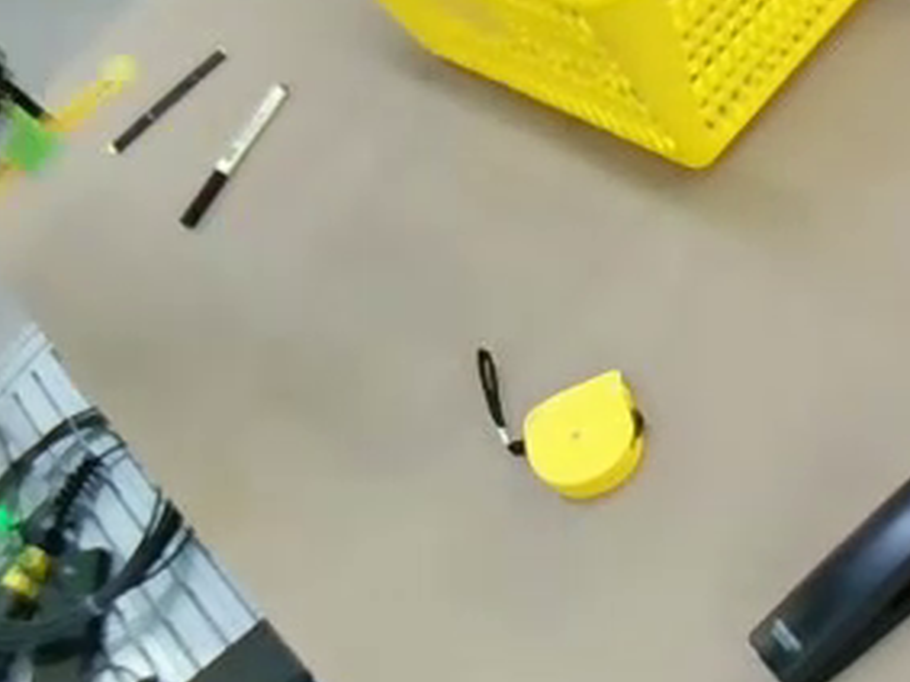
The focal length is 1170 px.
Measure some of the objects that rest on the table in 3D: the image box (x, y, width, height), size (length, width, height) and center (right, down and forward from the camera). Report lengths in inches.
1. yellow tape measure: [476, 347, 170, 152], [3.3, 2.6, 0.9], [2.4, 2.1, 23.8] in

